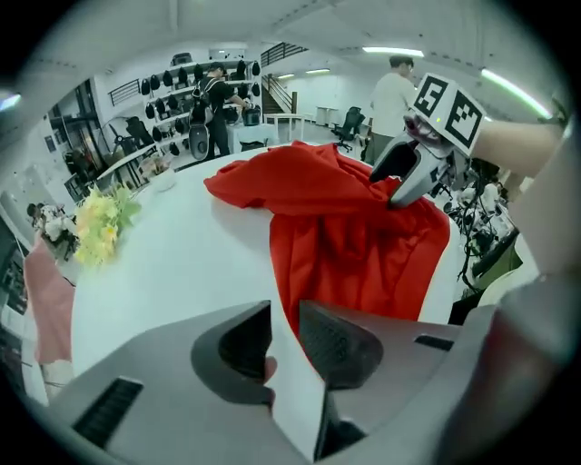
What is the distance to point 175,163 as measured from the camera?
2.05 metres

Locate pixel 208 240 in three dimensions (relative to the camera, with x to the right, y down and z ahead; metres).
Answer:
(-0.108, 0.010, 0.171)

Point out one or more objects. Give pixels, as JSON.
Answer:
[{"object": "red cloth", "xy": [354, 246]}]

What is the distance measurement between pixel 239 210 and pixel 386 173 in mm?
268

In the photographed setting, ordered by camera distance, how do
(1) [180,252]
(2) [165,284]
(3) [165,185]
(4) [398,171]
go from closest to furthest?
(2) [165,284]
(1) [180,252]
(4) [398,171]
(3) [165,185]

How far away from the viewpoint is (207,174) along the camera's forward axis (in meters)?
0.30

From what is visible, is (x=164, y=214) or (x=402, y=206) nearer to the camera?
(x=402, y=206)

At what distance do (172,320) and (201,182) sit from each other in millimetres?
283

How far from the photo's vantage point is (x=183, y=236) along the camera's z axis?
175 mm

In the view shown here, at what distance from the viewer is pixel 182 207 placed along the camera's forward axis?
21.7cm

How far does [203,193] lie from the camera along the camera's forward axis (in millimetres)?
246

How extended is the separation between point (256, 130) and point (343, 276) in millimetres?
2277

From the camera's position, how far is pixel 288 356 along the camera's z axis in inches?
3.66

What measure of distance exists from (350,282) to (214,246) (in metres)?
0.17

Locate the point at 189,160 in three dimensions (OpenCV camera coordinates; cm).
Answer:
(-188.4, -139.4, 211.9)

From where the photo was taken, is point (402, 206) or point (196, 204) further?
point (196, 204)

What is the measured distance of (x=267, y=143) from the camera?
205.5cm

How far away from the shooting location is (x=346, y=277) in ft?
0.47
